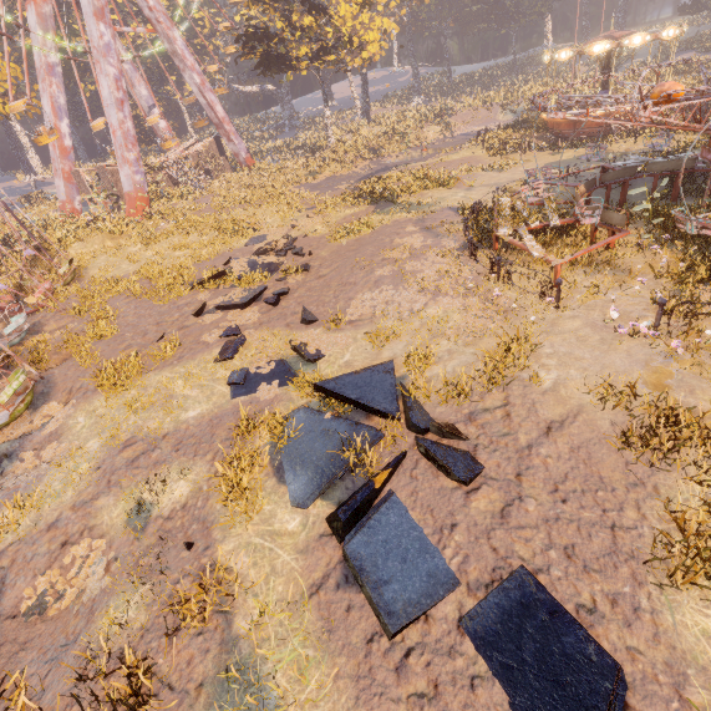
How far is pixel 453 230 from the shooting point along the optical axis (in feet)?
48.9

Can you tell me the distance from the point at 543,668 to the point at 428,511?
7.19 feet

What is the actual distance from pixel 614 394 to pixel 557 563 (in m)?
3.24

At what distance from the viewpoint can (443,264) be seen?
1253 centimetres

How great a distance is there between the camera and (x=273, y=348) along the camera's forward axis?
1078cm

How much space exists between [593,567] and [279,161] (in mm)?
44084

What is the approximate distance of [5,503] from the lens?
7.86 metres

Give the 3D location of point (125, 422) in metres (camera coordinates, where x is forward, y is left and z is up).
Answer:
(9.35, 5.35, -1.54)

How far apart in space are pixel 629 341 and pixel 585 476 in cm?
342

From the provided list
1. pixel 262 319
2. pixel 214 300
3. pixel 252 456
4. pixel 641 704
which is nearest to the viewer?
pixel 641 704

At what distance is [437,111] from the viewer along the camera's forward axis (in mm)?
44080

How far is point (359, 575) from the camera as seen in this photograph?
5401mm

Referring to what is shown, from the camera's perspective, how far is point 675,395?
6.62 meters

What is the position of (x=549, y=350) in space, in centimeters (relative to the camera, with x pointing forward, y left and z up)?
(817, -399, 12)

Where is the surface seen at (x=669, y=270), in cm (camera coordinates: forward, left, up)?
(986, -787, 214)

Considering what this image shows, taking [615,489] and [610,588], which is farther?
[615,489]

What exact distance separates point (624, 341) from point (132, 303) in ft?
53.8

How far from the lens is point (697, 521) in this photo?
512cm

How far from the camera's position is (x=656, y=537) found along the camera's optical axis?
521 centimetres

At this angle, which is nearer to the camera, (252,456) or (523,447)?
(523,447)

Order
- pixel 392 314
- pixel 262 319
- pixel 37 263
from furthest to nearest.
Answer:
pixel 37 263 → pixel 262 319 → pixel 392 314

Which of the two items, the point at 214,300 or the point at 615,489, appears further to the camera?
the point at 214,300

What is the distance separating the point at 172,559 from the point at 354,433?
3.41m
